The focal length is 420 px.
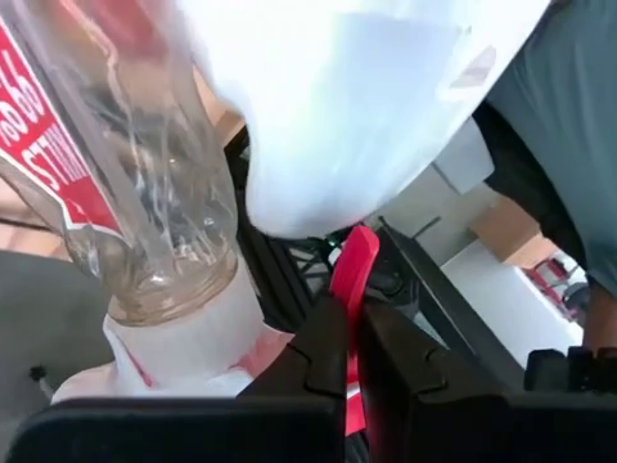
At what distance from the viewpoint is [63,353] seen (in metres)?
1.78

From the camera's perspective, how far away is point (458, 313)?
2007 millimetres

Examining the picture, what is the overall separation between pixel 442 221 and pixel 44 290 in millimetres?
2173

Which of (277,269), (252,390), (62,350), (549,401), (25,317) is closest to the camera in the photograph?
(549,401)

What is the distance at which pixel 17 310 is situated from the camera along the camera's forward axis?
151.3 centimetres

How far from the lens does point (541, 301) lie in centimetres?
250.8

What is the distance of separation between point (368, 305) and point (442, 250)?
2968 mm

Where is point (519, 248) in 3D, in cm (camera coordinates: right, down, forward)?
(130.7, 10.8, 255.4)

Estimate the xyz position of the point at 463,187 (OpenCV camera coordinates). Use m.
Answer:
(0.316, -0.090, 0.846)

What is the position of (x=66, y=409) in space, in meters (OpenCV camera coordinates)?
(-0.021, 0.015, 0.035)

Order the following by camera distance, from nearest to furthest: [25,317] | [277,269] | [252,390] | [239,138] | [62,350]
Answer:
[252,390] < [277,269] < [239,138] < [25,317] < [62,350]

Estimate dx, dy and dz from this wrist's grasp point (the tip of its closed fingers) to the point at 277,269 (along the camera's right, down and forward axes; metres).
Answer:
(-0.035, 0.010, 0.218)

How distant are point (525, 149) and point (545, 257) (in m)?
2.38

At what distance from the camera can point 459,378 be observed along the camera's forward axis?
0.203 ft

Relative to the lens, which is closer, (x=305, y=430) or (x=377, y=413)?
(x=305, y=430)

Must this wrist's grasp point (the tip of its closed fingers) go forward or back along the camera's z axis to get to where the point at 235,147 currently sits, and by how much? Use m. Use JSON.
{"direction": "forward", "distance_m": 0.292}

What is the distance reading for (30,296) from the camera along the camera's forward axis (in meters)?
1.52

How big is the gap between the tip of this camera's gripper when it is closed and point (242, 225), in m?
0.25

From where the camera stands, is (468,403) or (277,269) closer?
(468,403)

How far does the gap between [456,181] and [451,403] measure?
2.704 ft

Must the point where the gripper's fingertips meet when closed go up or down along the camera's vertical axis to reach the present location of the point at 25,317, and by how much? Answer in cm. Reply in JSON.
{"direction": "down", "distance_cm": 30.1}

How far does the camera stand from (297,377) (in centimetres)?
6.3

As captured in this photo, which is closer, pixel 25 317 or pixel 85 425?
pixel 85 425

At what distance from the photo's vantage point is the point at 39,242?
0.39m

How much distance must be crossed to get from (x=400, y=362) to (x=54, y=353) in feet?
6.75

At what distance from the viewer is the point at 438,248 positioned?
2.87 metres

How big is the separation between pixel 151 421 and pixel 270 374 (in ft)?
0.10
